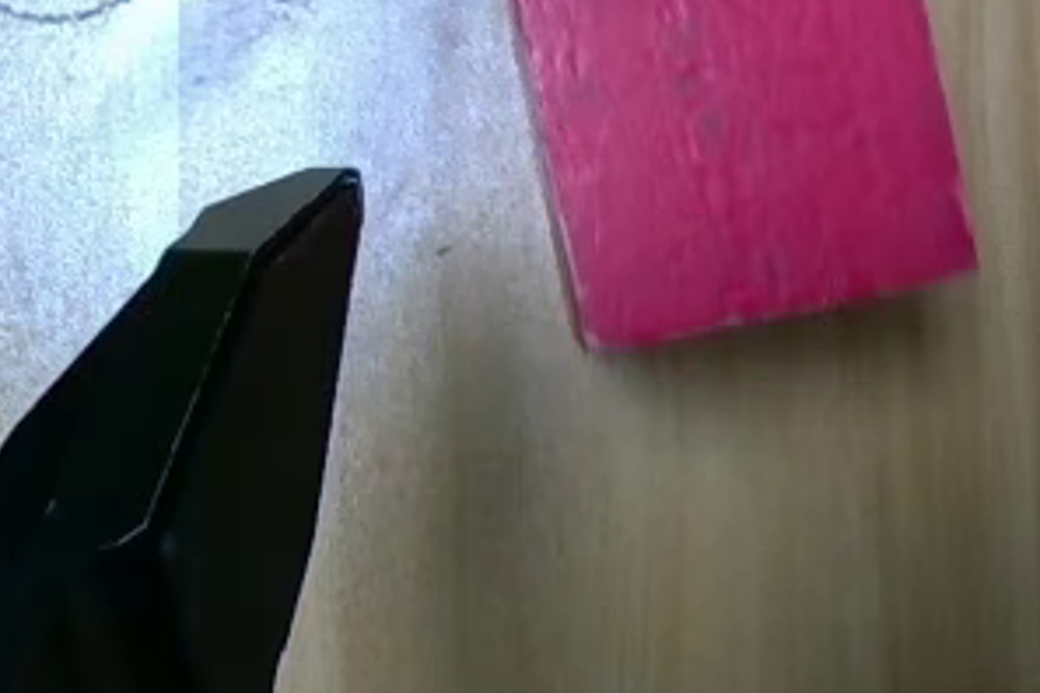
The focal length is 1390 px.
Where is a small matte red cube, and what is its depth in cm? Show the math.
Position in the image: (737, 85)
Edges: (544, 155), (940, 79)
Apparent size = sqrt((940 - 544)^2 + (155 - 79)^2) = 403 px
Real size: about 4.0 cm
Distance = focal length * real size / apparent size = 1390 * 4.0 / 403 = 13.8 cm
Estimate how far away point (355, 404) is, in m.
0.162
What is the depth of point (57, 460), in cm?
8.5
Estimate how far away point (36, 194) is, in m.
0.164
